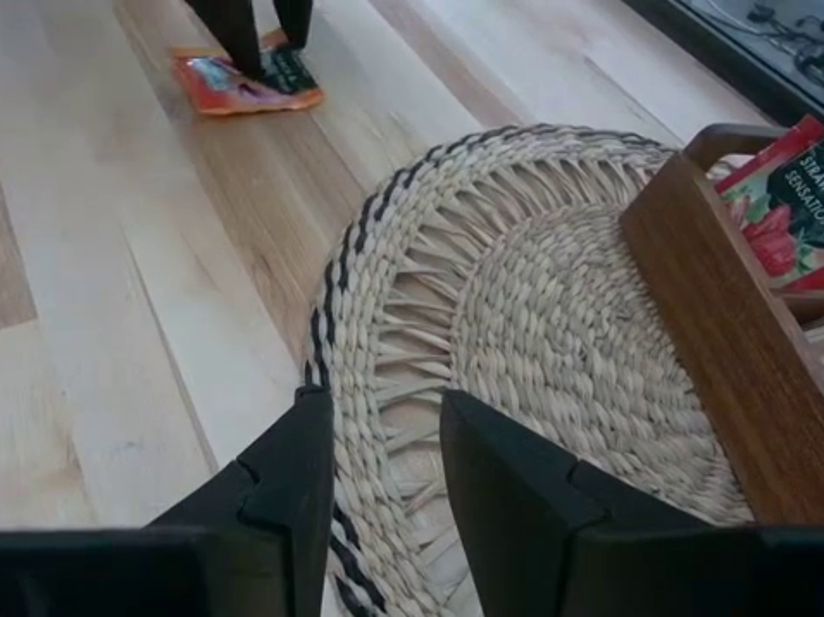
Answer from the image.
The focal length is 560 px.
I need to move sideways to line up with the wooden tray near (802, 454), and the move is 157mm to the right.
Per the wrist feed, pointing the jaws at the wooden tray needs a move down.
